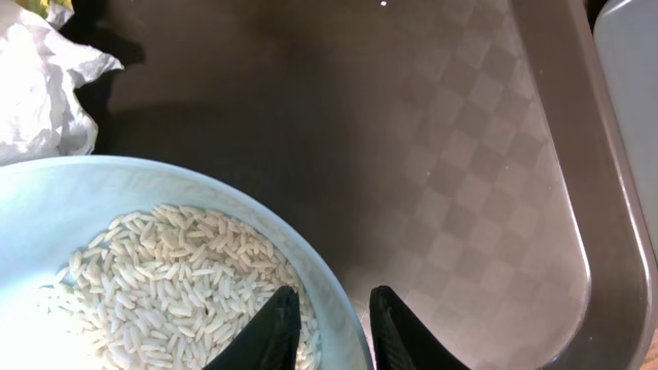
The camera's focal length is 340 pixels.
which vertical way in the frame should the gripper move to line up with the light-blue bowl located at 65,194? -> up
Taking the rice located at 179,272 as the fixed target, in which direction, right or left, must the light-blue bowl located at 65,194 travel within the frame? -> right
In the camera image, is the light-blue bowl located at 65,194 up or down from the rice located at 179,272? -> up
